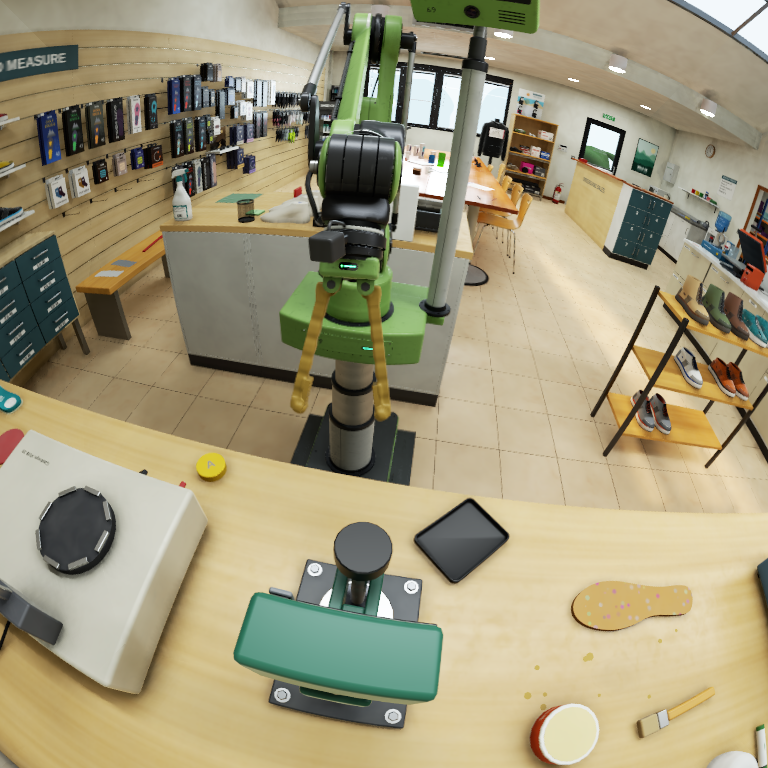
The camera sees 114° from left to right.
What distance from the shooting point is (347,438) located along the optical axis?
1295 mm

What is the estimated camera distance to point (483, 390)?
2.243m

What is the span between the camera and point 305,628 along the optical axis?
0.616ft

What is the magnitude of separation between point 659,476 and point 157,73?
4.951m

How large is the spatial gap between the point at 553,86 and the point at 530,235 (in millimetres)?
4555

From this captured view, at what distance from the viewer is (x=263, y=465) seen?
638 millimetres

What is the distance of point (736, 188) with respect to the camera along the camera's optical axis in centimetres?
412.6

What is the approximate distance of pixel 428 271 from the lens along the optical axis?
159.6 centimetres

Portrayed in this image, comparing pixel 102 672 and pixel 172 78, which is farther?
pixel 172 78

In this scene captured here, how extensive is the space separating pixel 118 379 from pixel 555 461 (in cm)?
260.4

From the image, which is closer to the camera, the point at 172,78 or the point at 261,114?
the point at 172,78

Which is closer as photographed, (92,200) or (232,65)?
(92,200)

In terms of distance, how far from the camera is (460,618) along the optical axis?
18.33 inches

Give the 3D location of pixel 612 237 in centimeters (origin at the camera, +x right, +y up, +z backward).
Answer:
(336.3, 215.6, -468.8)

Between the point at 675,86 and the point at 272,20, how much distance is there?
235.84 inches

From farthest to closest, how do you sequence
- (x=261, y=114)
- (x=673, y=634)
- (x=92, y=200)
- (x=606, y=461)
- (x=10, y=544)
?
(x=261, y=114) → (x=92, y=200) → (x=606, y=461) → (x=673, y=634) → (x=10, y=544)

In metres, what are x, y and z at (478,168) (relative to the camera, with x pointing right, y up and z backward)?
(1.297, 2.957, -4.602)

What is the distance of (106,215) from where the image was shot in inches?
92.48

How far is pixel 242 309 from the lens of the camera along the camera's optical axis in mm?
1858

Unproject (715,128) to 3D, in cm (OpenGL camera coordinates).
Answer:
(562.1, 433.2, -371.9)

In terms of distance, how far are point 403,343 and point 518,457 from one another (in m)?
1.220

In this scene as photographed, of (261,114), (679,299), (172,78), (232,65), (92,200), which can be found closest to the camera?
(679,299)

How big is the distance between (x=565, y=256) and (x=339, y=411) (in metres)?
4.419
